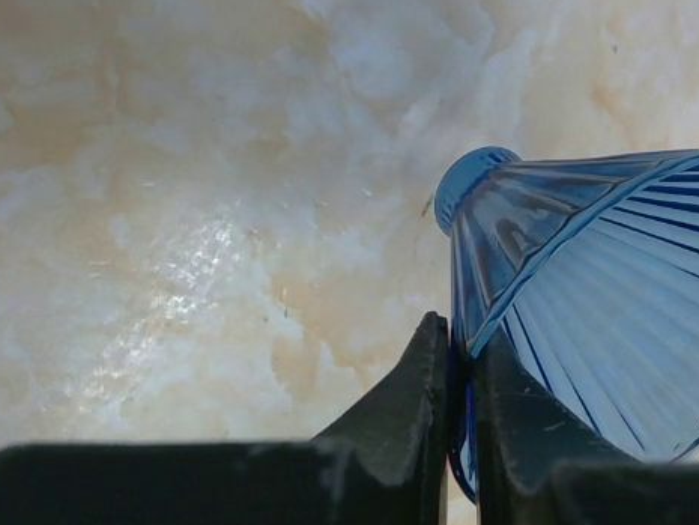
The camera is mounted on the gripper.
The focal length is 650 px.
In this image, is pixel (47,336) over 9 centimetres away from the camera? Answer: yep
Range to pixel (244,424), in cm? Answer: 21.4 centimetres
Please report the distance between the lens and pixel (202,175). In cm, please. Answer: 17.3 centimetres
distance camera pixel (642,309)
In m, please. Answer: 0.163 metres
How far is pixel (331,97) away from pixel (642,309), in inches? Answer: 4.0 inches
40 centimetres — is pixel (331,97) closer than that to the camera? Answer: yep
